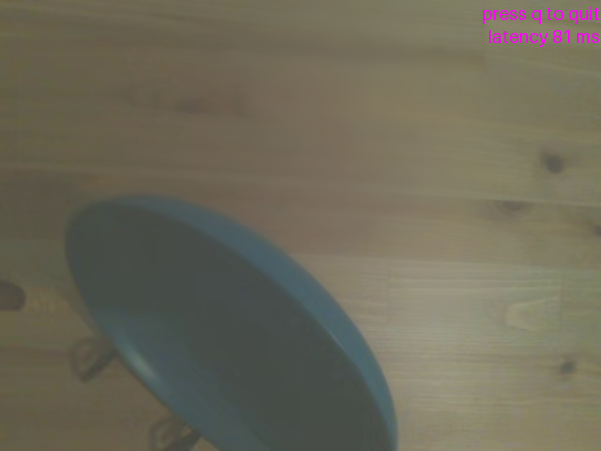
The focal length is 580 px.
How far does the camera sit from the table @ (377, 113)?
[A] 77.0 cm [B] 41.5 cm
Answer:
[B] 41.5 cm
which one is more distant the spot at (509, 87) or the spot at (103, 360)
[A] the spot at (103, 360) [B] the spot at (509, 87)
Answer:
[B] the spot at (509, 87)
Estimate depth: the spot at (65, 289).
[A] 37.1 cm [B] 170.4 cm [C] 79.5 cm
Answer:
[A] 37.1 cm
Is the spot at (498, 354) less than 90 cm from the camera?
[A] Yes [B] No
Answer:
[A] Yes
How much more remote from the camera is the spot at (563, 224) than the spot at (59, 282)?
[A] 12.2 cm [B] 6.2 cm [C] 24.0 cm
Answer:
[B] 6.2 cm
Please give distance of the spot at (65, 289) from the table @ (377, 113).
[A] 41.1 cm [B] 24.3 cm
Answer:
[B] 24.3 cm
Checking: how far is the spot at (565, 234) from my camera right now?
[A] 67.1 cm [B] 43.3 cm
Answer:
[B] 43.3 cm
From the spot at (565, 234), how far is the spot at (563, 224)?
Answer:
0.8 cm.
